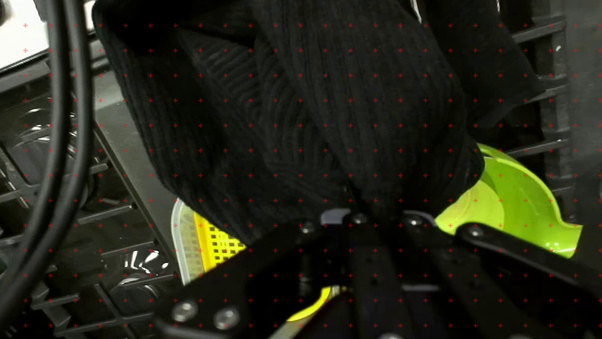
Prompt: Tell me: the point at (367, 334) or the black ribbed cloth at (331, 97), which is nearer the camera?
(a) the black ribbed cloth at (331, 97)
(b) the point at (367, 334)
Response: (b)

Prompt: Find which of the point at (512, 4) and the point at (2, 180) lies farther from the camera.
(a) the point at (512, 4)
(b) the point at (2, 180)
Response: (b)

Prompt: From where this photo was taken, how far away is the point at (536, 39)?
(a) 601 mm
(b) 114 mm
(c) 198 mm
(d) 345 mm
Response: (d)

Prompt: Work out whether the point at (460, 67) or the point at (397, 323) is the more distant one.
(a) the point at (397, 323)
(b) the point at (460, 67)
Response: (b)

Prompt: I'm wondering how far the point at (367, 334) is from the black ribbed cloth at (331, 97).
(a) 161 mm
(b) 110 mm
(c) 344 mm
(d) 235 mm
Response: (b)

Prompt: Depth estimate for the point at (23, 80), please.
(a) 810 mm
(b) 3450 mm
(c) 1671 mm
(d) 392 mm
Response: (d)

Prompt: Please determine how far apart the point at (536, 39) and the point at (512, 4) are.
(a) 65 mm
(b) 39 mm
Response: (b)

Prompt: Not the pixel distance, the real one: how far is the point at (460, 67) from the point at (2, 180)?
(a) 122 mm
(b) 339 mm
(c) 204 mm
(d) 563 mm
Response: (d)

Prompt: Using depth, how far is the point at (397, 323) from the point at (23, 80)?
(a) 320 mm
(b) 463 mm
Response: (b)

